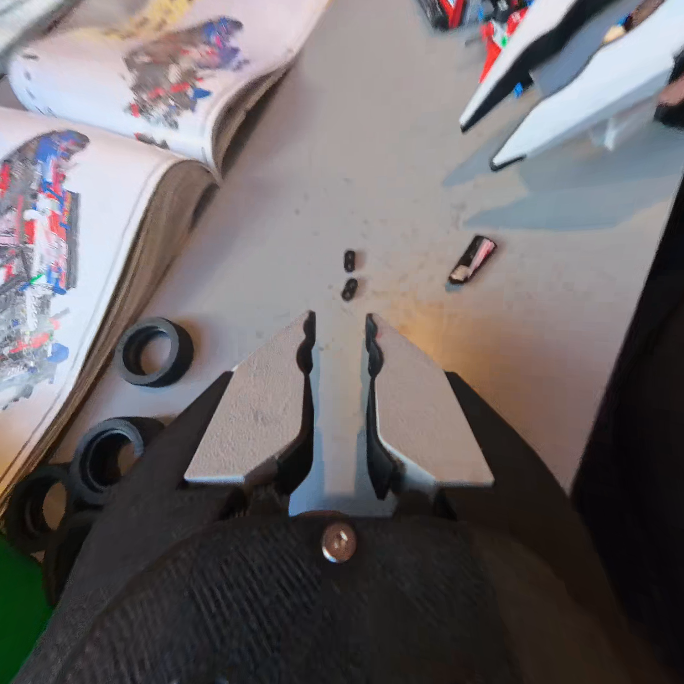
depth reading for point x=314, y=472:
15.6 centimeters
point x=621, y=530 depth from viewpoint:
20.3 centimeters
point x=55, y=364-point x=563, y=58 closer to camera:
point x=563, y=58
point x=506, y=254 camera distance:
17.7 centimeters
